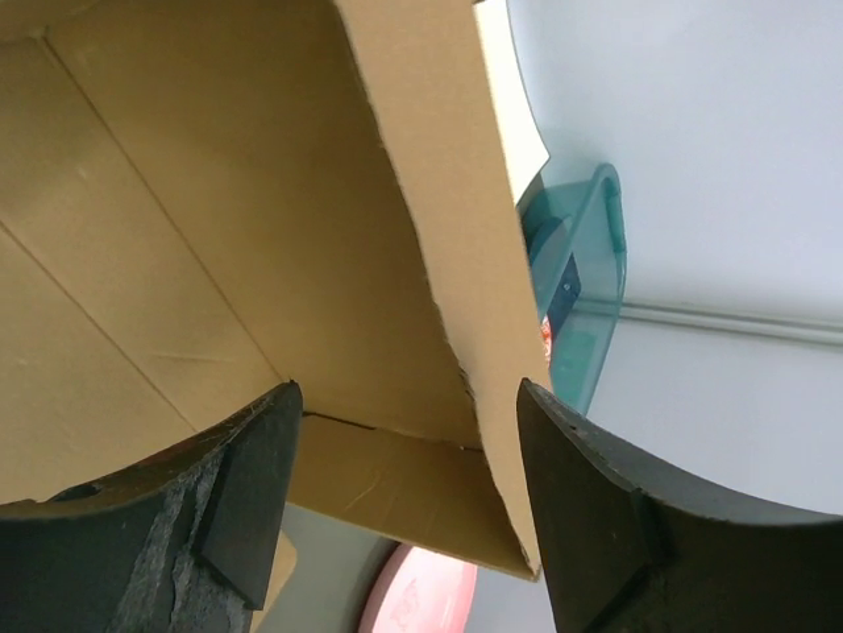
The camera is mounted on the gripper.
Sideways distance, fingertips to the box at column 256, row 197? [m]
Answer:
Left by 0.066 m.
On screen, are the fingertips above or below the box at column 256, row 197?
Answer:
Below.
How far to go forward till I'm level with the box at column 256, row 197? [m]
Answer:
About 0.101 m.
